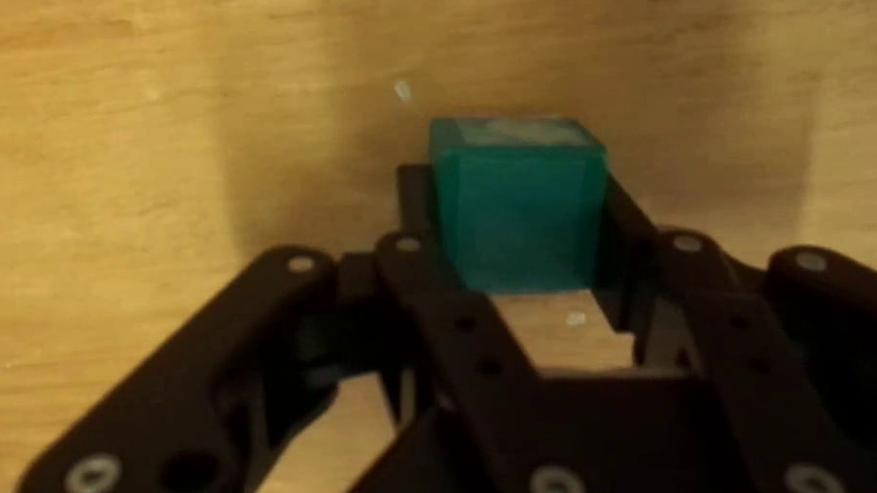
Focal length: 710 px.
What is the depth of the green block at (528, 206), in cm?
14.4
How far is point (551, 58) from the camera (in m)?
0.163
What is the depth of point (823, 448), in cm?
7.3
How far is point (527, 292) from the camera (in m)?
0.149
